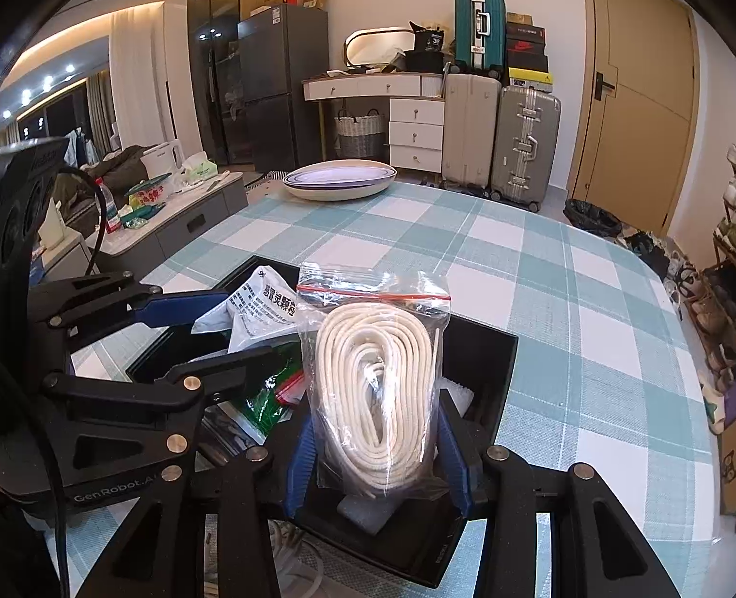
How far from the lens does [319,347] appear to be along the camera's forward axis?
0.395 feet

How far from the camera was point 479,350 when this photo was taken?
0.14 metres

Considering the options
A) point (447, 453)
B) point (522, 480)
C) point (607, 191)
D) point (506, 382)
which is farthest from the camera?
point (607, 191)

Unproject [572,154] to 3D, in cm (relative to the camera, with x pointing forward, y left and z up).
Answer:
(153.7, -140.7, 105.2)

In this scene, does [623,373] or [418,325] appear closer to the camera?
[418,325]

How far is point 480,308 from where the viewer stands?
0.843 feet

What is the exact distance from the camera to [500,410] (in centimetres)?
10.3

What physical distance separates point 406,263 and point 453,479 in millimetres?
257

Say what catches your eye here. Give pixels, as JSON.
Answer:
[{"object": "loose white cord", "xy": [295, 565]}]

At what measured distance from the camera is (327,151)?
2.15 m

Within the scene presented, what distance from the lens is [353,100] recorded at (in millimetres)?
1948

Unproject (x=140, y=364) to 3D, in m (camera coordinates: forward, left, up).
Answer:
(0.127, 0.127, -0.033)

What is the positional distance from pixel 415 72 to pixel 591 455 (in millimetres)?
1940

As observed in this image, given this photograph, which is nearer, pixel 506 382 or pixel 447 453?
pixel 447 453

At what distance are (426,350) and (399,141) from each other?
1884 millimetres

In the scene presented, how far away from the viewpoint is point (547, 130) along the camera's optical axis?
1.19 m

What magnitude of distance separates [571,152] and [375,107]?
57.20 inches

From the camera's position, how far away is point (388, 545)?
0.387 feet
